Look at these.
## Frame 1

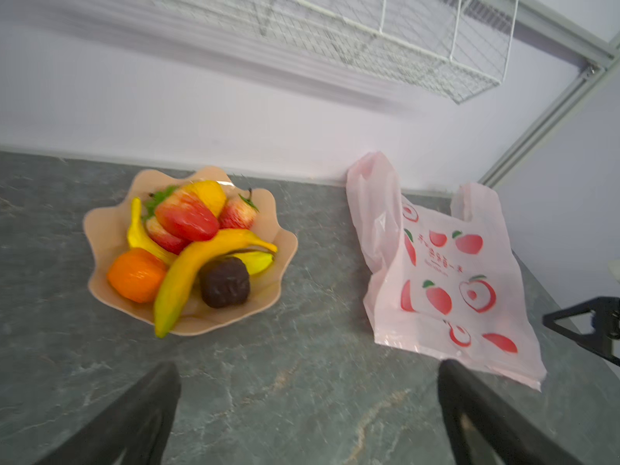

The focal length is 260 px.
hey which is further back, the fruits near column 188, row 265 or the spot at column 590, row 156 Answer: the spot at column 590, row 156
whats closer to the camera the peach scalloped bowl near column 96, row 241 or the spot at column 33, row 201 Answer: the peach scalloped bowl near column 96, row 241
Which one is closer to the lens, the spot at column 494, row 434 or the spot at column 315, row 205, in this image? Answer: the spot at column 494, row 434
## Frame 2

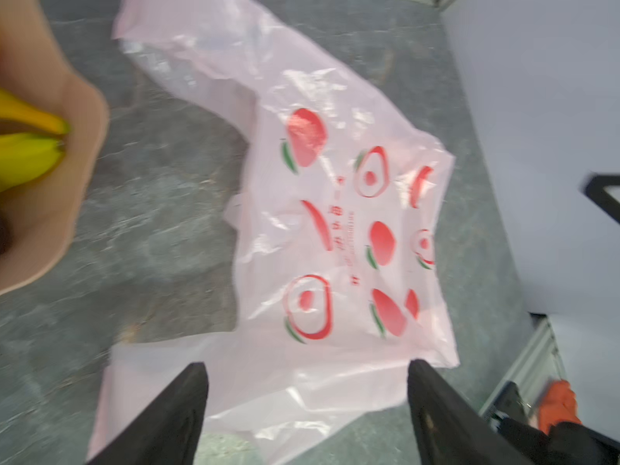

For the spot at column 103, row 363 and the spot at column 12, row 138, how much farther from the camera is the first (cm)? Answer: 4.7 centimetres
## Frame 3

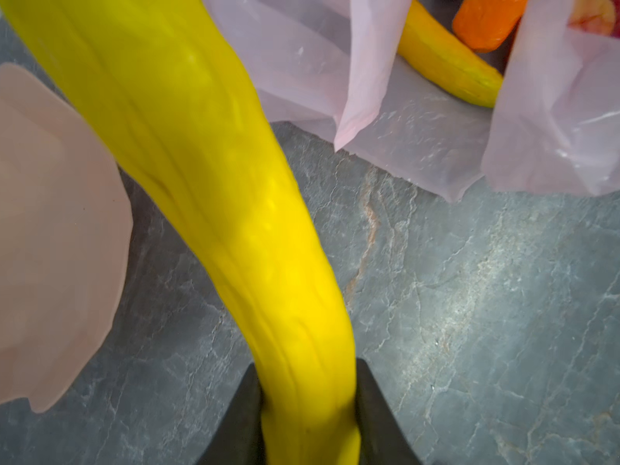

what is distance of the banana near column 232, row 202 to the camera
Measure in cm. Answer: 6.1 centimetres
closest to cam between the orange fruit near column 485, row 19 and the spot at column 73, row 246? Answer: the orange fruit near column 485, row 19
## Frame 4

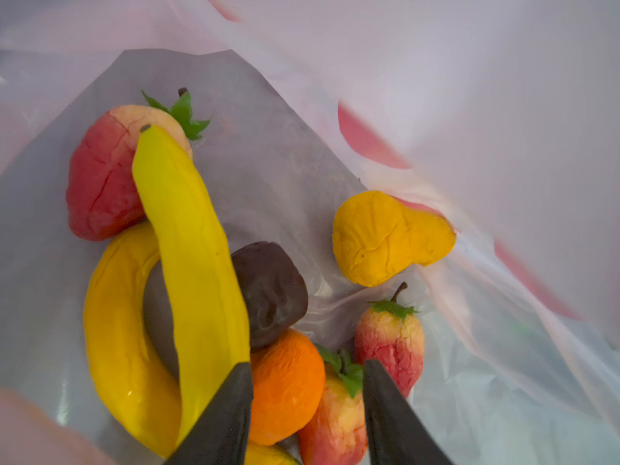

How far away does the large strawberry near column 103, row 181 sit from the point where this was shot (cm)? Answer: 11.9 centimetres
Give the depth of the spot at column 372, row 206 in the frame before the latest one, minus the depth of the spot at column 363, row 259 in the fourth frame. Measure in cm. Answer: 5.3 centimetres
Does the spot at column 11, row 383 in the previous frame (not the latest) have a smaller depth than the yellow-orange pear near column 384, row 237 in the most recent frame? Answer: no
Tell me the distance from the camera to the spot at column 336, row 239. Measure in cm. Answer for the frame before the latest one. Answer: 23.1 centimetres
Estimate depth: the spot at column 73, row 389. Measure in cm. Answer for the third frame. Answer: 25.2 centimetres
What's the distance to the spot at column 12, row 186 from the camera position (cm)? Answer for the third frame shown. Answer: 24.7 centimetres
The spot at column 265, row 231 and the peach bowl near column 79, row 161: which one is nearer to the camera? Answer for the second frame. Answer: the peach bowl near column 79, row 161
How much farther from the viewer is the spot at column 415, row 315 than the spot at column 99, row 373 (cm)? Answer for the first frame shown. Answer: 15.5 centimetres
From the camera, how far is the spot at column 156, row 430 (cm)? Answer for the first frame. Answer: 8.3 centimetres
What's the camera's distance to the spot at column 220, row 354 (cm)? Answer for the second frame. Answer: 18.8 centimetres
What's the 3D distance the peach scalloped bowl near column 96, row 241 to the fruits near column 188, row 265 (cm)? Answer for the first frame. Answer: 11.0 centimetres
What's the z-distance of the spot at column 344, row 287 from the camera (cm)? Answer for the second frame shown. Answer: 27.9 centimetres
